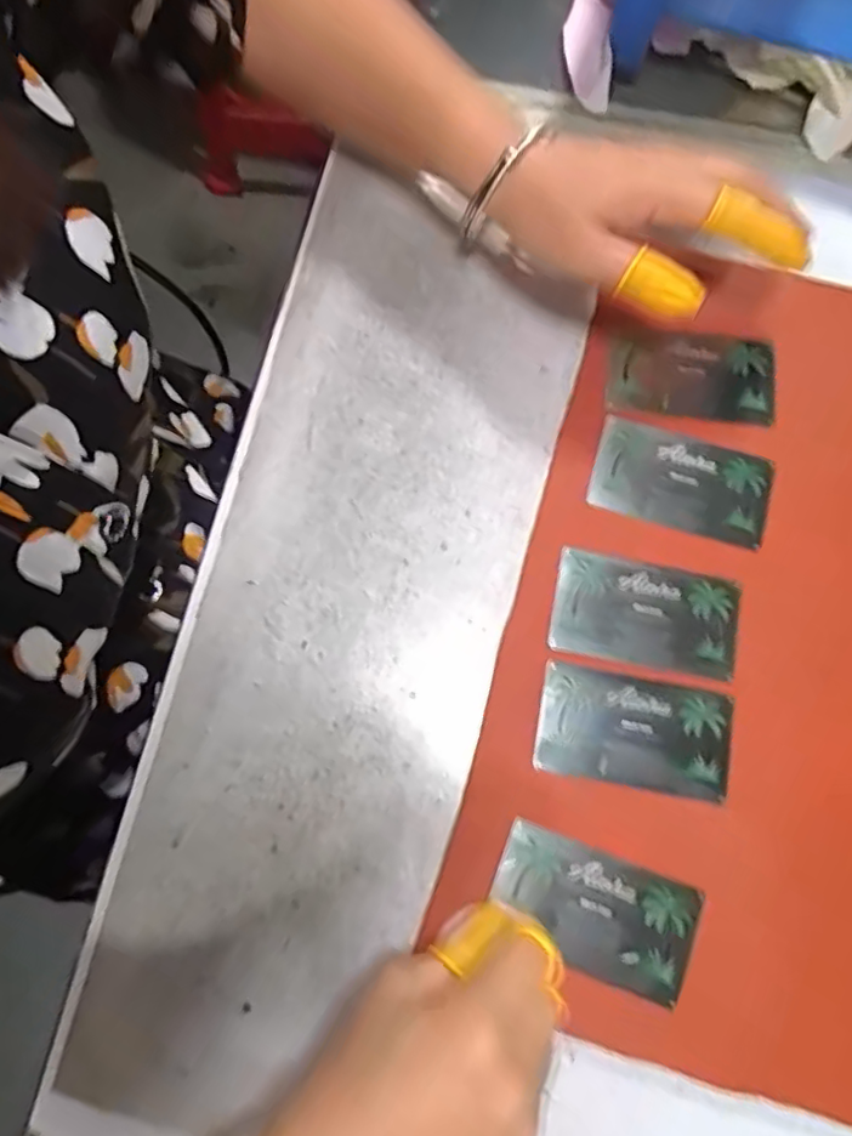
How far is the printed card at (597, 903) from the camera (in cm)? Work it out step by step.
Opposite edges: (494, 874), (691, 953)
True span: about 9.0 cm
Span in the image = sqrt((691 - 494)^2 + (953 - 874)^2) = 212 px
Focal length: about 690 px
Depth = focal length * true span / span in the image = 690 * 9.0 / 212 = 29.3 cm
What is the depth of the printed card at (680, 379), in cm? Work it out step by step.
Opposite edges: (608, 368), (774, 383)
True span: about 8.6 cm
Span in the image = sqrt((774 - 608)^2 + (383 - 368)^2) = 167 px
Depth = focal length * true span / span in the image = 690 * 8.6 / 167 = 35.5 cm
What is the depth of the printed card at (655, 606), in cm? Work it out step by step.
Opposite edges: (553, 596), (737, 634)
True span: about 8.8 cm
Span in the image = sqrt((737 - 553)^2 + (634 - 596)^2) = 188 px
Depth = focal length * true span / span in the image = 690 * 8.8 / 188 = 32.3 cm
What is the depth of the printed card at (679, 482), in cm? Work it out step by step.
Opposite edges: (595, 459), (768, 507)
True span: about 8.9 cm
Span in the image = sqrt((768 - 595)^2 + (507 - 459)^2) = 180 px
Depth = focal length * true span / span in the image = 690 * 8.9 / 180 = 34.1 cm
